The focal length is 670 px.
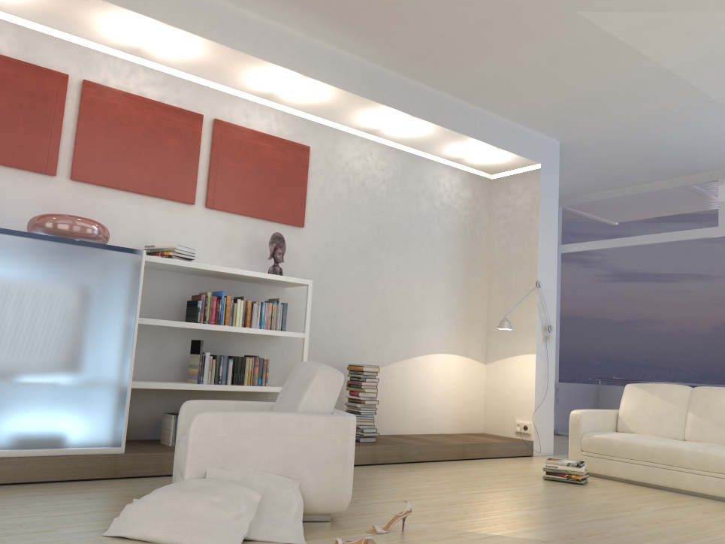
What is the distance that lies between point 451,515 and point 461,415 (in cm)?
357

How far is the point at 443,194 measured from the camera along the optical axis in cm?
757

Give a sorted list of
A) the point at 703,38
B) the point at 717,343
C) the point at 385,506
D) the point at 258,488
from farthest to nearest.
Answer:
1. the point at 717,343
2. the point at 703,38
3. the point at 385,506
4. the point at 258,488

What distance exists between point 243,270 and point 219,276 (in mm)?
286

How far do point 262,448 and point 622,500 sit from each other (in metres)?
2.91

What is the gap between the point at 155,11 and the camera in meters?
4.81

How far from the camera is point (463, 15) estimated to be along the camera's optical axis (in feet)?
17.0

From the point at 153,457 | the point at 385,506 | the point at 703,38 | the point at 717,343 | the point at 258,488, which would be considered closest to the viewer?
the point at 258,488

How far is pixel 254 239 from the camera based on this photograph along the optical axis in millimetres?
6004

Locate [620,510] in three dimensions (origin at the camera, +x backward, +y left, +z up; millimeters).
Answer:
(-4489, -1732, -1599)

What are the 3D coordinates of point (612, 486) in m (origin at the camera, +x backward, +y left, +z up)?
(-5.48, -2.05, -1.76)

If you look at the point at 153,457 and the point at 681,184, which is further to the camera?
the point at 681,184

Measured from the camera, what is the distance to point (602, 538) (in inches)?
144

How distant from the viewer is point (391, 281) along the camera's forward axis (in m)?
6.99

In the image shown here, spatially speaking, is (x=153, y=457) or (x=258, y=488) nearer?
(x=258, y=488)

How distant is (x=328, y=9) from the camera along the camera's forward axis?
5.19 meters

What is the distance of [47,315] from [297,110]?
315 cm

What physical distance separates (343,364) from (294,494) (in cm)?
314

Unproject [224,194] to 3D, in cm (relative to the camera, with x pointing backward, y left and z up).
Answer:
(-580, 121, 68)

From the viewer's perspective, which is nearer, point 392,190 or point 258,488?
point 258,488

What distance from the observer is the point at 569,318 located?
13.4m

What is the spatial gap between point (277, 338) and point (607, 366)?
9060mm

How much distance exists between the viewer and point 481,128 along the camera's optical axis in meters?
6.98
